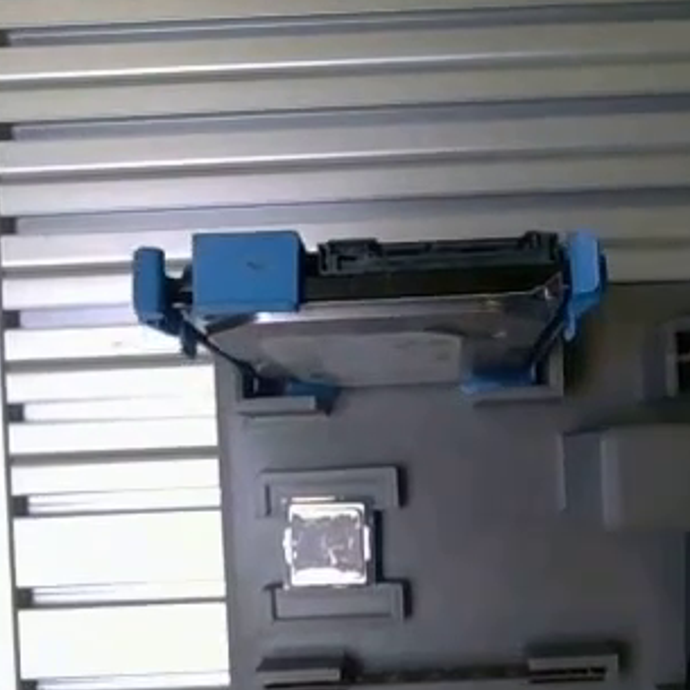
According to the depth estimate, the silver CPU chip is 14.2 in from the camera.
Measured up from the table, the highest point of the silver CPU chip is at 0.8 in.
